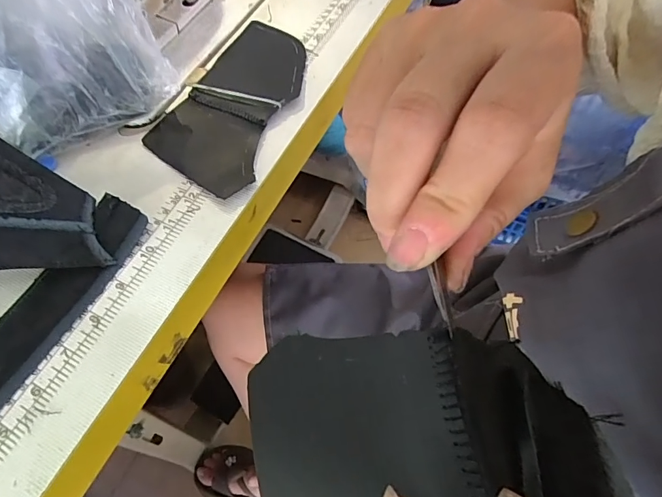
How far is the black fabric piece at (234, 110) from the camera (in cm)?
33.7
